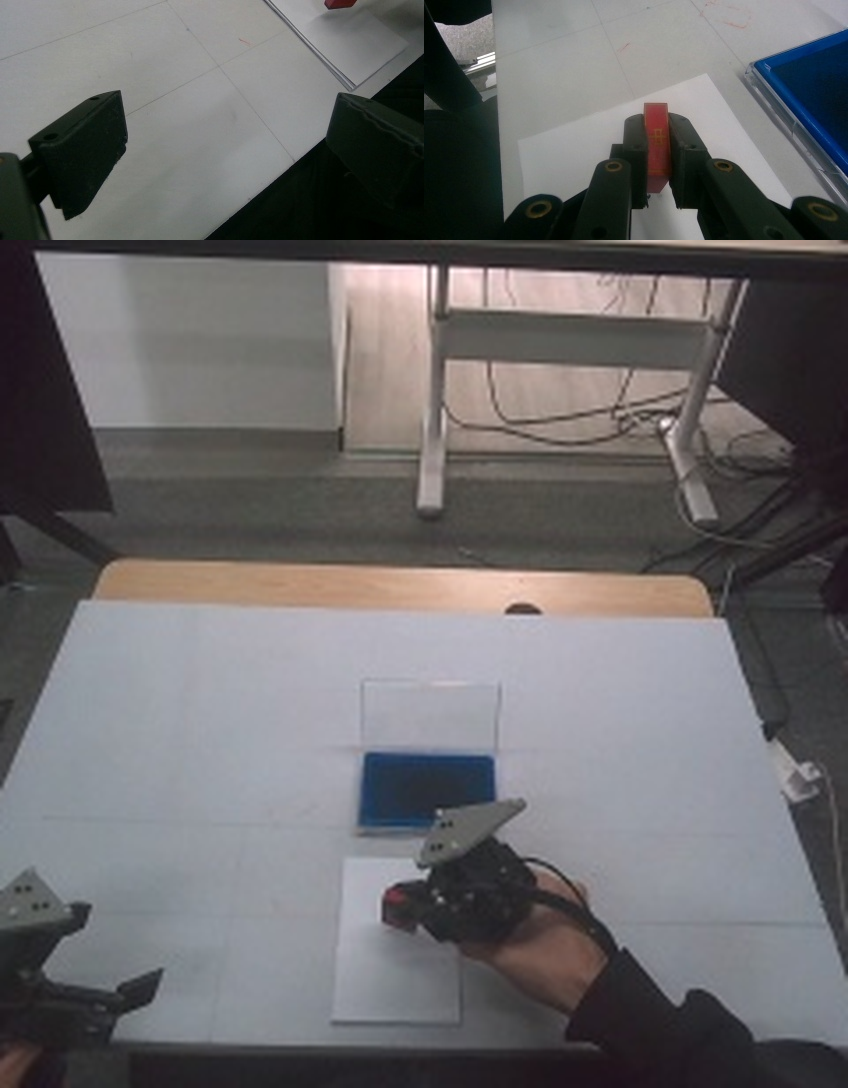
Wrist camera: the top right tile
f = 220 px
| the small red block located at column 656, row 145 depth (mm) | 91 |
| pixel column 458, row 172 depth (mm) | 157 |
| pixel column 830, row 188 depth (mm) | 127 |
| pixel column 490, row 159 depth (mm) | 169 |
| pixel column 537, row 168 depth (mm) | 148 |
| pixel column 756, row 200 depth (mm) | 55 |
